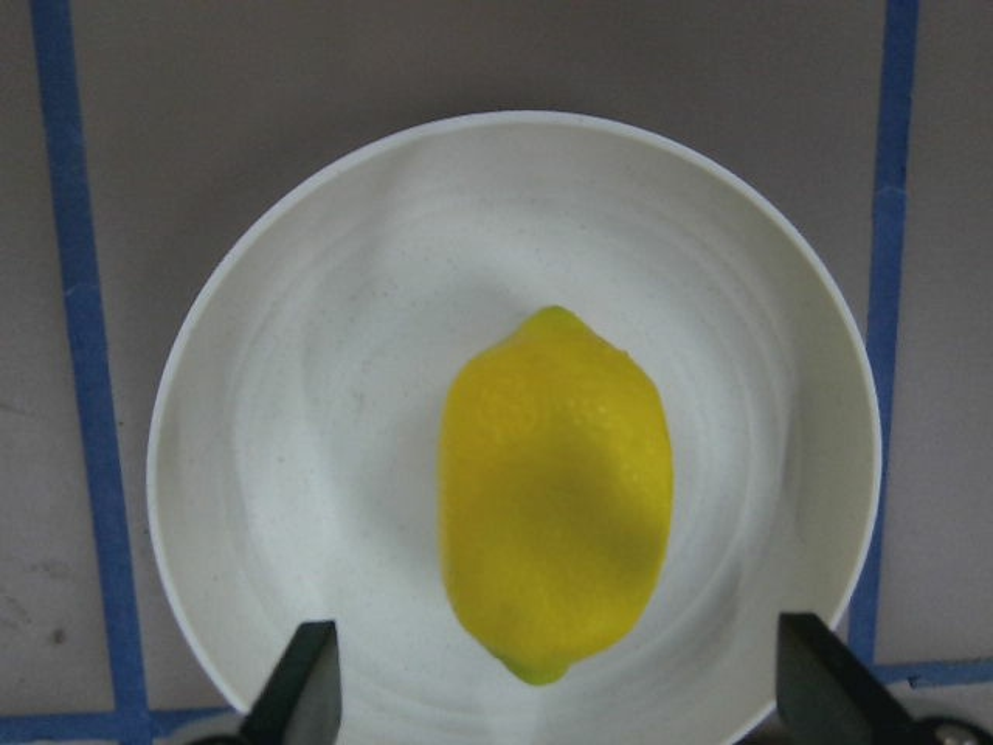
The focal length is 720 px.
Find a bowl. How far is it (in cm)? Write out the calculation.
Location: (326, 340)
Edges: (151, 428), (878, 428)
Size in pixels = 878 - 151 = 727 px
True size ≈ 19.2 cm
Distance from the camera = focal length * true size / size in pixels = 720 * 19.2 / 727 = 19.0 cm
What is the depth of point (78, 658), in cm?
22.0
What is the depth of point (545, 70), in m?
0.200
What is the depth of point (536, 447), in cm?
15.8
